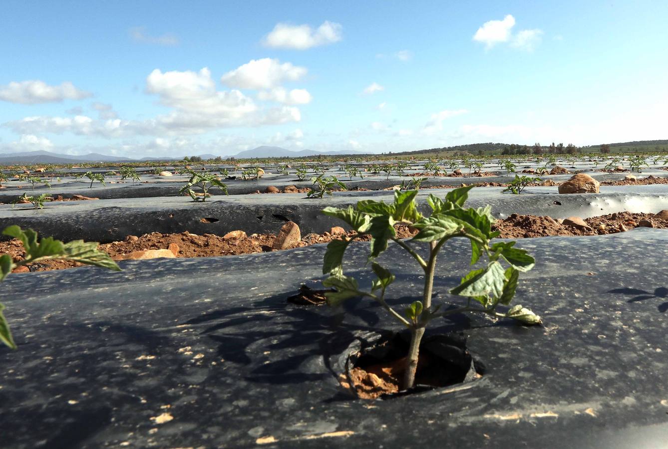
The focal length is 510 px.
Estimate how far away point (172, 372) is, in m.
0.49
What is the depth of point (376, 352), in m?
0.57
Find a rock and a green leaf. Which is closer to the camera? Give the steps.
Rock: at (146, 255), depth ~ 117.6 cm
Green leaf: at (88, 254), depth ~ 41.9 cm
Depths: 41.9 < 117.6
Closer to the camera: green leaf
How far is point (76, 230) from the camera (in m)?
1.74
